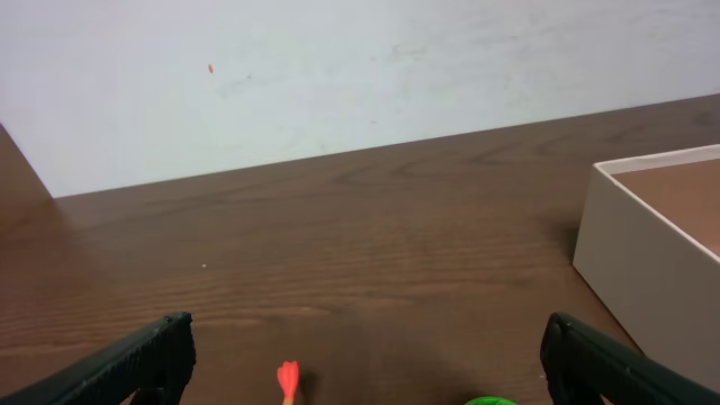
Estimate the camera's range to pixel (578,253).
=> 311 mm.
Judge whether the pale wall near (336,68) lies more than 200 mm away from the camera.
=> Yes.
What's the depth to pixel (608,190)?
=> 258 mm.
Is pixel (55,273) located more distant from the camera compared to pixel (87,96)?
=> No.
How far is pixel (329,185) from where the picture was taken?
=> 518 mm.
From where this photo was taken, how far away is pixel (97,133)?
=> 563 mm.
